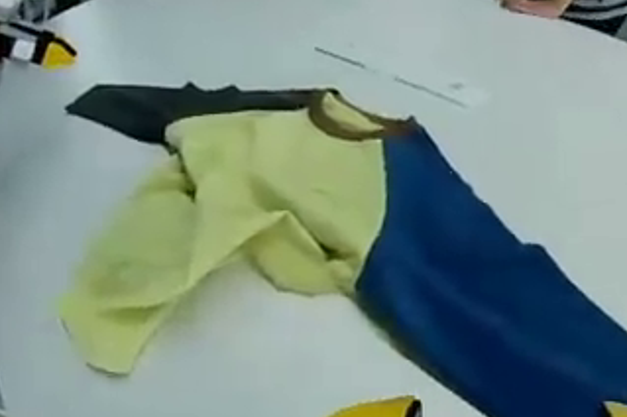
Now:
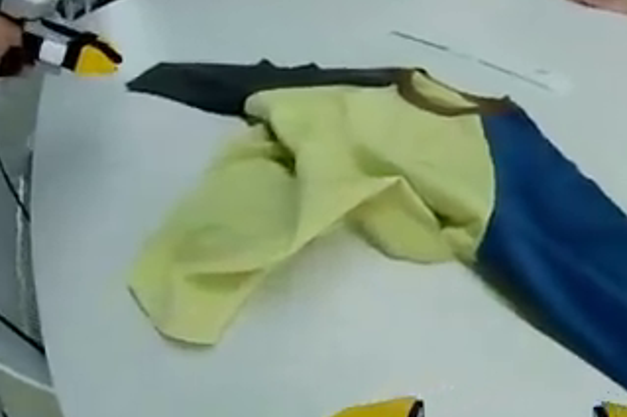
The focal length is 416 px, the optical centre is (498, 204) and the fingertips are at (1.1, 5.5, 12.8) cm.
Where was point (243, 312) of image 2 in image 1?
[152, 343]
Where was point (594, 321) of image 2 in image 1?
[468, 355]
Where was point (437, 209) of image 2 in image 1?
[323, 242]
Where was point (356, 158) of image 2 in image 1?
[252, 190]
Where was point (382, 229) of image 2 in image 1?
[271, 261]
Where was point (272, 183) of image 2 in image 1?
[182, 214]
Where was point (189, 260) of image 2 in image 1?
[106, 295]
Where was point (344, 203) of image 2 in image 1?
[237, 238]
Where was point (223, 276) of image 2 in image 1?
[133, 310]
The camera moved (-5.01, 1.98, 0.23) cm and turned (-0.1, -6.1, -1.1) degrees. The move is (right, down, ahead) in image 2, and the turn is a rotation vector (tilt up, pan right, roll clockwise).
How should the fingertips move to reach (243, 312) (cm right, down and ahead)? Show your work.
Match in image 1: (152, 343)
Lens distortion: too large to triangulate
Estimated depth ~ 20.4 cm
Right of the camera ~ -14.9 cm
Down from the camera ~ 6.3 cm
Offset = (right, down, depth) - fingertips = (-14.9, 6.3, 20.4) - (1.1, 5.5, 12.8) = (-16.0, 0.8, 7.6) cm
Between the fingers? no
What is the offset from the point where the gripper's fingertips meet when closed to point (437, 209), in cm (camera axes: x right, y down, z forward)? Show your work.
Match in image 1: (323, 242)
Lens distortion: too large to triangulate
Estimated depth ~ 27.6 cm
Right of the camera = (x - centre x) * depth / focal length = (437 - 498) * 27.6 / 416 = -4.0 cm
Down from the camera = (y - centre y) * depth / focal length = (209 - 204) * 27.6 / 416 = 0.3 cm
Offset = (right, down, depth) - fingertips = (-4.0, 0.3, 27.6) - (1.1, 5.5, 12.8) = (-5.1, -5.2, 14.8) cm
Between the fingers? no
